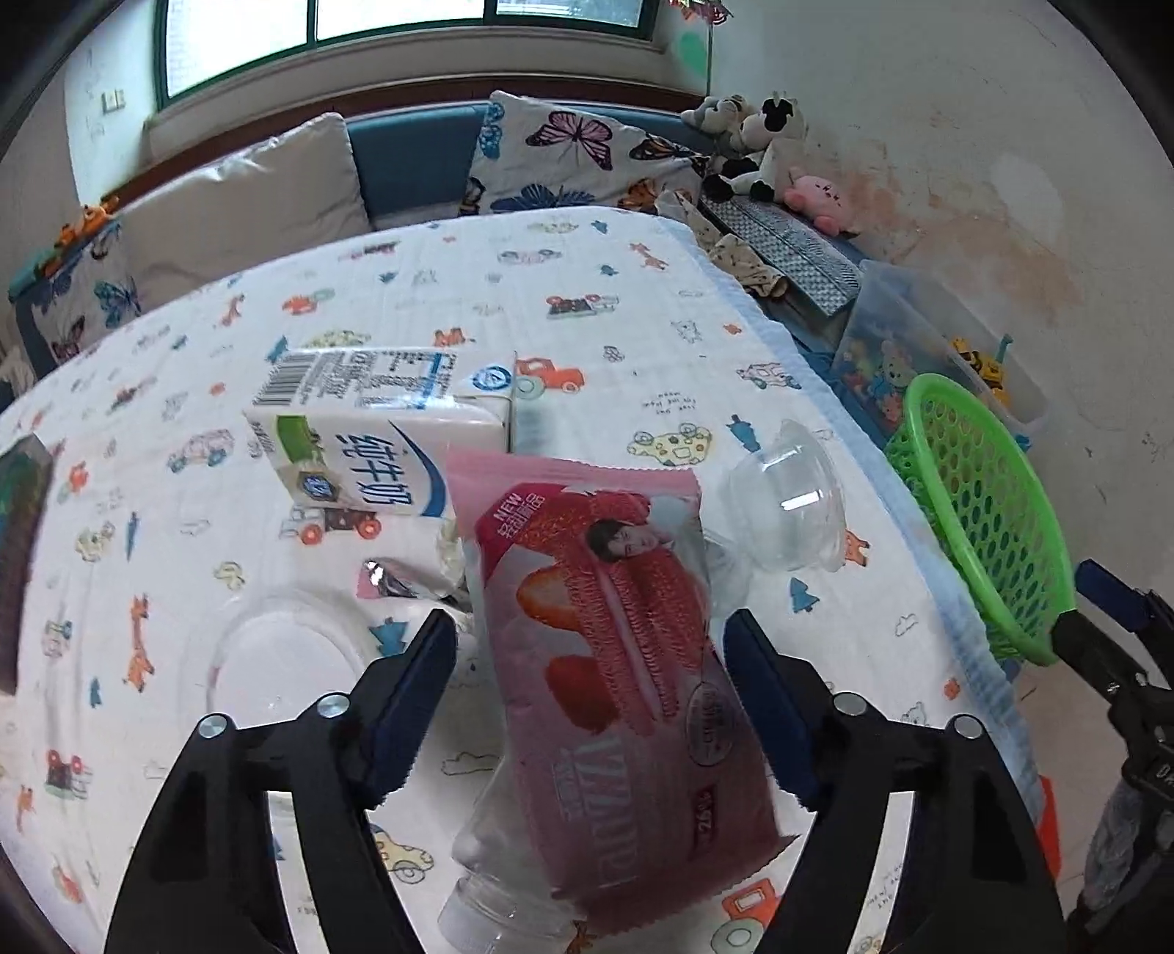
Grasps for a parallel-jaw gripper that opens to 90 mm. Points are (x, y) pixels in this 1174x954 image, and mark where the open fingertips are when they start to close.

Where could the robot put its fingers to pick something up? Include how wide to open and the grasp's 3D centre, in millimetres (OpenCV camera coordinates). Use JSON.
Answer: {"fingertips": [[748, 471], [847, 480]], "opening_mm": 66, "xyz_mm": [115, -12, 220]}

